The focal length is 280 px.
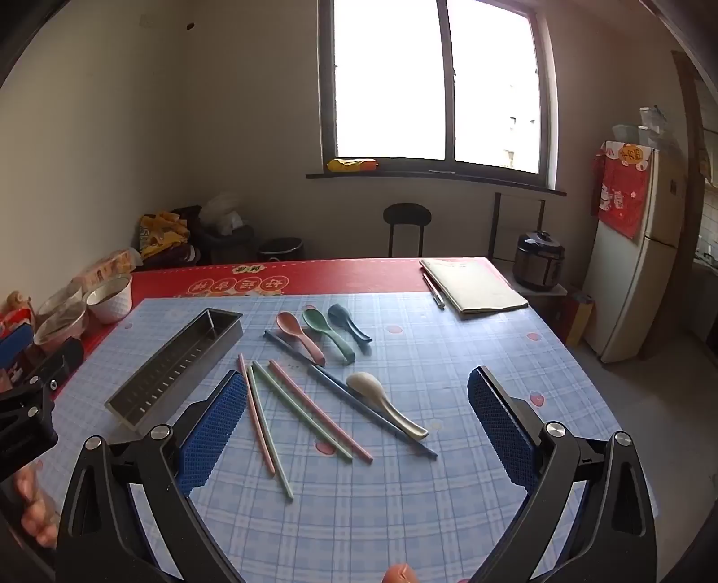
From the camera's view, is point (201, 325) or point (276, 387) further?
point (201, 325)

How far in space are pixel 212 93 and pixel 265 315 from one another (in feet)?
4.590

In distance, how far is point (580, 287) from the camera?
1.535m

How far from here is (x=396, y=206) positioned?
4.393 feet

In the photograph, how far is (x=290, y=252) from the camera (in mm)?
1296

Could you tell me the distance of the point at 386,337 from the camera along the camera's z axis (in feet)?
1.543

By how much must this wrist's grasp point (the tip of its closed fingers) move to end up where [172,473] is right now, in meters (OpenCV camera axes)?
(-0.048, 0.008, -0.080)

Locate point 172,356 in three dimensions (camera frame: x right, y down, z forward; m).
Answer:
(-0.314, 0.101, 0.398)

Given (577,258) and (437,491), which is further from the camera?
(577,258)

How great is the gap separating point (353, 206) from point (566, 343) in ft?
5.250

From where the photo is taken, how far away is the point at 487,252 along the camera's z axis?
1.502 meters

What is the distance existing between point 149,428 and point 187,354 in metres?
0.186

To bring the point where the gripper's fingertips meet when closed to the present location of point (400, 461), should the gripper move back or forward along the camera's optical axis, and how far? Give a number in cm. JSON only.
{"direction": "forward", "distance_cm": 13.6}

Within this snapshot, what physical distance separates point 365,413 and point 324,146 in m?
1.359

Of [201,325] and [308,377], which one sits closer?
[308,377]

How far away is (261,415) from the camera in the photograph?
32.3 cm

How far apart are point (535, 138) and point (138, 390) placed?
214.8 centimetres

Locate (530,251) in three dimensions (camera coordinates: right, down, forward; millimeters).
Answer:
(858, -231, 1143)

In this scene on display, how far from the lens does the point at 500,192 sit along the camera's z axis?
133.2cm

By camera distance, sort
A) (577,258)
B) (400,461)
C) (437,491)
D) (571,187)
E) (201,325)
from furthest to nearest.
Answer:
(577,258)
(571,187)
(201,325)
(400,461)
(437,491)

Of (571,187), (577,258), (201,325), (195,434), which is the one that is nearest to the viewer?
(195,434)

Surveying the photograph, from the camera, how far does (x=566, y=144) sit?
1130mm

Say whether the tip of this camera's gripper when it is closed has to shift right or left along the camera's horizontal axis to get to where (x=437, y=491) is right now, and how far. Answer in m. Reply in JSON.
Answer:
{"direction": "right", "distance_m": 0.085}

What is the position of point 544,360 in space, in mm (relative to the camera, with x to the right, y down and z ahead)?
(320, 105, 380)

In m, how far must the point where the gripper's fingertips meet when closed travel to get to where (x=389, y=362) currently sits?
0.295

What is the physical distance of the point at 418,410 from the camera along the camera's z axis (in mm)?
329

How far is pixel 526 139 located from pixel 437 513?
1.930 metres
